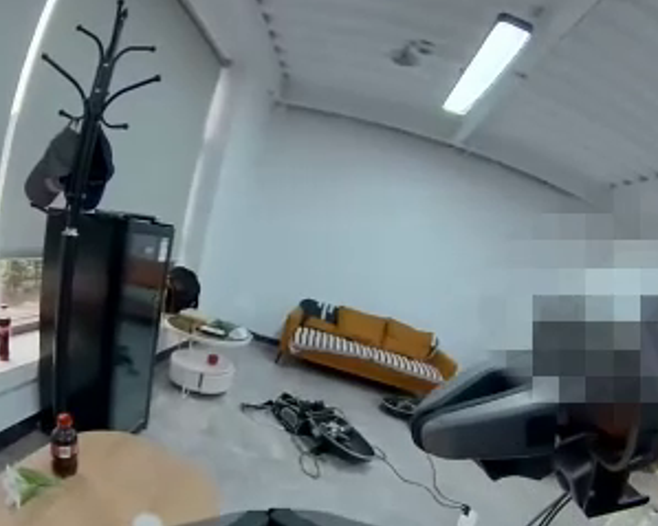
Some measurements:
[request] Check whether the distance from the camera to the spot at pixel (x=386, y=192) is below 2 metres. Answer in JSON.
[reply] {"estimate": false}
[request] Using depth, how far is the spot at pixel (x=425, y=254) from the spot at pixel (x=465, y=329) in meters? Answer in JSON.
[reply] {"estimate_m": 0.93}
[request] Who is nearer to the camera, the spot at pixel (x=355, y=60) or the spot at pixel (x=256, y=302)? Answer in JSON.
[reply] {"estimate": "spot at pixel (x=355, y=60)"}
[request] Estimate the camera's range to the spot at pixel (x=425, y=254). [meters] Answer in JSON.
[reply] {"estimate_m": 3.66}
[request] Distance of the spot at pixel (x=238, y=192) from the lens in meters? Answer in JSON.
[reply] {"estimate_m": 3.22}
